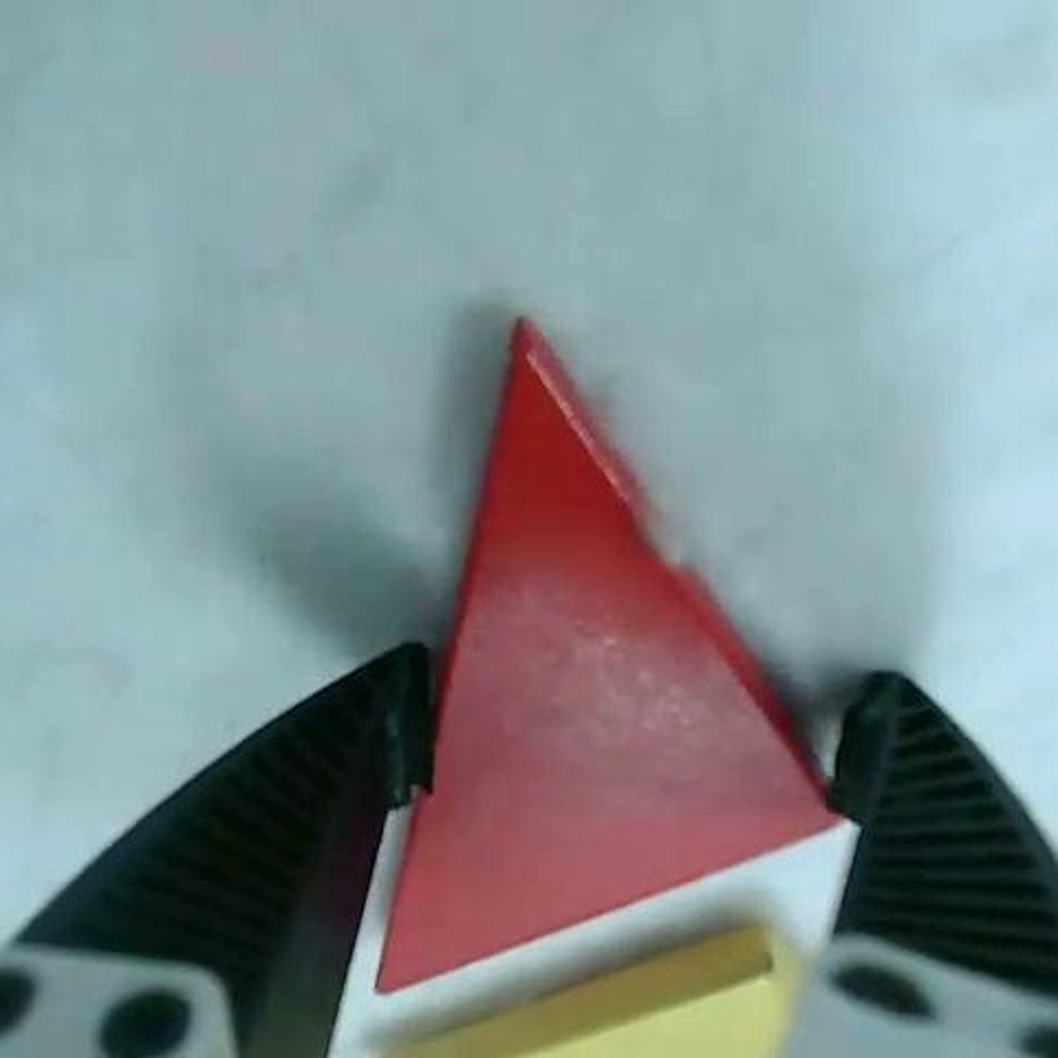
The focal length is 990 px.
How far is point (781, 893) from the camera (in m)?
0.15
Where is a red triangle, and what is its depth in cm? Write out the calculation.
Pixel: (618, 761)
Edges: (450, 655), (787, 726)
Size in pixels = √((787 − 450)² + (726 − 655)²) = 344 px
Physical size ≈ 4.3 cm
Depth = focal length × physical size / size in pixels = 990 × 4.3 / 344 = 12.4 cm
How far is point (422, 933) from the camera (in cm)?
14.7
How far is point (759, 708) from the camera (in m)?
0.12
